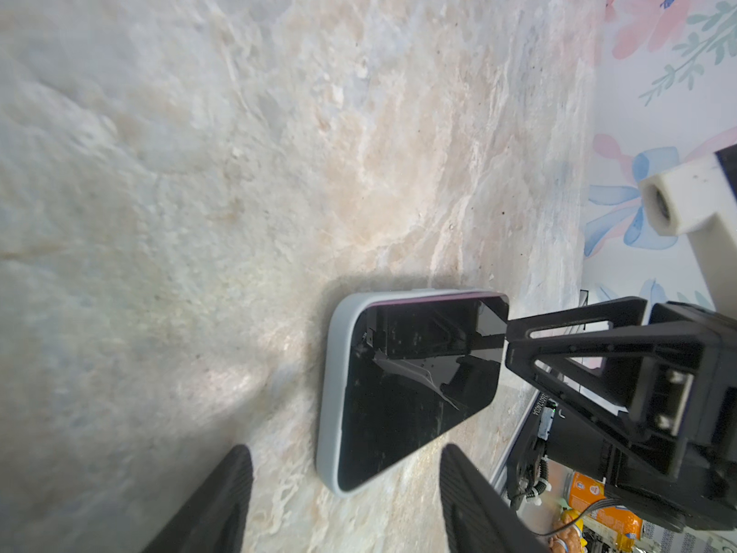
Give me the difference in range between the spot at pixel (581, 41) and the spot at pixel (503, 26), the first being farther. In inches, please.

5.8

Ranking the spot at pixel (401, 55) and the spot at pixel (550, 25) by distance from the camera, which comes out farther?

spot at pixel (550, 25)

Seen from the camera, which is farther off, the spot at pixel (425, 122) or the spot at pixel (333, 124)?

spot at pixel (425, 122)

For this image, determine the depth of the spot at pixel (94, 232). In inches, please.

2.4

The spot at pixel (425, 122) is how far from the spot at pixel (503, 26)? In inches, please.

4.3

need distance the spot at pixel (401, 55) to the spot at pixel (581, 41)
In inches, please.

13.3

